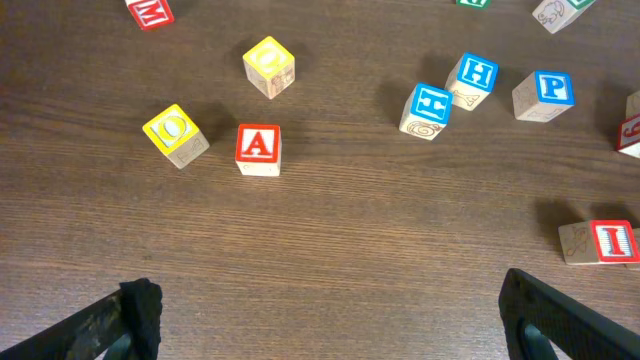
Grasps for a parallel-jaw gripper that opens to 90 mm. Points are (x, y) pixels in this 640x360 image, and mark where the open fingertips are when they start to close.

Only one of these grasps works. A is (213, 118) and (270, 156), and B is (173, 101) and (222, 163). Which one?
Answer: B

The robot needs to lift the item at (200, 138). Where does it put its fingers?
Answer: [[154, 163], [208, 122]]

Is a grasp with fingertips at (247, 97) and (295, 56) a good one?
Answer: Yes

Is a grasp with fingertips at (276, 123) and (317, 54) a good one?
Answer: No

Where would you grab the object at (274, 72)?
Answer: [[238, 99], [299, 50]]

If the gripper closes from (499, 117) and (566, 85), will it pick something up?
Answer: Yes

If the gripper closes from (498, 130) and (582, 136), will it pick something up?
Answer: No

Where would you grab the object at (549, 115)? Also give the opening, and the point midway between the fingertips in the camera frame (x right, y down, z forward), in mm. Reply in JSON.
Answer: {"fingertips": [[516, 71], [547, 138]], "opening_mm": 69, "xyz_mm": [188, -68, 286]}

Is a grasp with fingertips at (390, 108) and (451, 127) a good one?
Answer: Yes

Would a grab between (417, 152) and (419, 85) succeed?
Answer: Yes

